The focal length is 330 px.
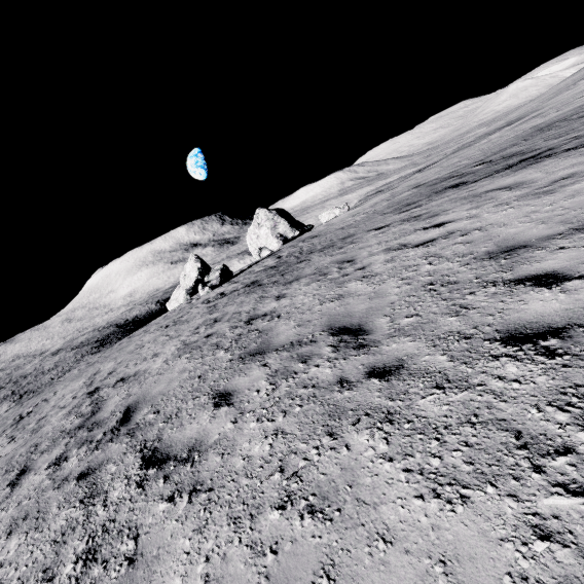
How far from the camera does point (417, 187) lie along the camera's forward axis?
16076mm

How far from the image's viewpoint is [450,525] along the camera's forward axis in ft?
5.87

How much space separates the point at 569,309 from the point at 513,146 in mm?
13304

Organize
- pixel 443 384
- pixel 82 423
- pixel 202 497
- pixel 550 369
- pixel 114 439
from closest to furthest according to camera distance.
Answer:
pixel 550 369 → pixel 443 384 → pixel 202 497 → pixel 114 439 → pixel 82 423

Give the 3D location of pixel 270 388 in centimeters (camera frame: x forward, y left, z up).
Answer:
(417, 26, -121)

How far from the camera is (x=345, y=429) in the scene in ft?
9.33

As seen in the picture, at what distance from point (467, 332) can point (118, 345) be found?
1909cm

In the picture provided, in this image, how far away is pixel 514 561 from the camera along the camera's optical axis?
5.00 ft

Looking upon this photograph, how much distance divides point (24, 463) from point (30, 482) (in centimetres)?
147

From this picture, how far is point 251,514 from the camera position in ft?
8.30

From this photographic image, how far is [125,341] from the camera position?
18617 mm

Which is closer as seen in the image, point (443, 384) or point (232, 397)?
point (443, 384)

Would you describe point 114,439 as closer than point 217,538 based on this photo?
No

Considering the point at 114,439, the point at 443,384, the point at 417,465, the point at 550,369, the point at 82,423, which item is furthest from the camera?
the point at 82,423

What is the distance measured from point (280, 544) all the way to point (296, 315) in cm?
443

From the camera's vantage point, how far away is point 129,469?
4.01 meters

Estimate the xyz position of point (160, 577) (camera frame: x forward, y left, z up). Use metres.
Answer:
(2.43, 0.93, -2.04)

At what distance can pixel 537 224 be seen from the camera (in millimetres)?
4719

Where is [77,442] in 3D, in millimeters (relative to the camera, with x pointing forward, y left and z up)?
(5853, 3671, -2585)

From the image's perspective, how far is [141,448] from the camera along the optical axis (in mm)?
4355

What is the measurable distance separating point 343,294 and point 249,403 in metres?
2.90

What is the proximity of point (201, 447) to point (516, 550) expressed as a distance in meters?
3.01

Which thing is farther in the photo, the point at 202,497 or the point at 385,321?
the point at 385,321
